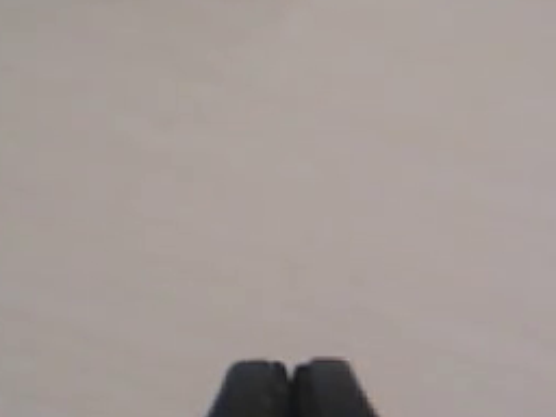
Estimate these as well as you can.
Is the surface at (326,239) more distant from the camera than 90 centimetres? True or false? False.
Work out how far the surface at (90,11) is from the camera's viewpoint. Approx. 50.1 centimetres.
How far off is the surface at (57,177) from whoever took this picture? Approx. 40.5 centimetres.
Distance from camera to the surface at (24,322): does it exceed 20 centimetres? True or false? True.
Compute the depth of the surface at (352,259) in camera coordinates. Approx. 41.1 centimetres.
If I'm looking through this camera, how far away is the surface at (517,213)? Approx. 46.2 centimetres.
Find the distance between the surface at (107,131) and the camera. Approx. 43.4 centimetres.
